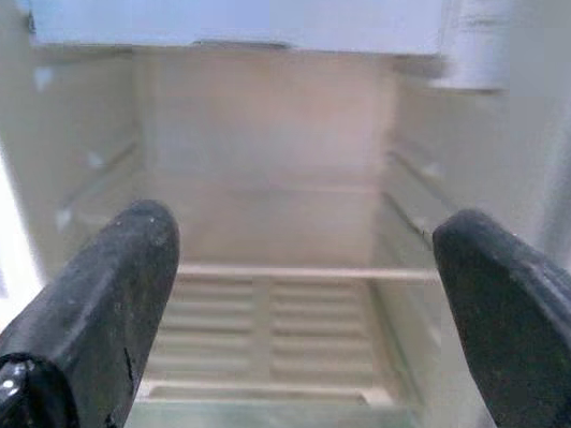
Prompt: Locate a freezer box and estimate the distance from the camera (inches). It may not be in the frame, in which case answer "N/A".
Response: (238, 1), 11.8 inches

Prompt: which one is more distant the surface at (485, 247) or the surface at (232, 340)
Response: The surface at (232, 340).

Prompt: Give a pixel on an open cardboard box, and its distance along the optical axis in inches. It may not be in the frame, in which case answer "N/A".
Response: N/A

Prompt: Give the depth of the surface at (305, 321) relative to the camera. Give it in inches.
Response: 22.2 inches.

